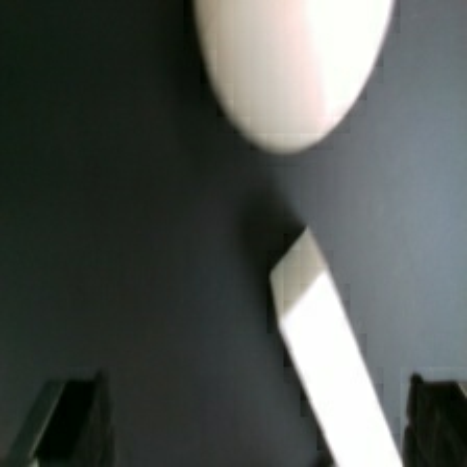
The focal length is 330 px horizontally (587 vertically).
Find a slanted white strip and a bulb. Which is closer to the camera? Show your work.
Slanted white strip: pixel (324, 345), depth: about 12.2 cm
Bulb: pixel (292, 63), depth: about 8.6 cm
Compare the depths: 8.6 < 12.2
Closer: bulb
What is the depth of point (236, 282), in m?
0.151
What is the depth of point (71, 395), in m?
0.075
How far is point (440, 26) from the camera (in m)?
0.137
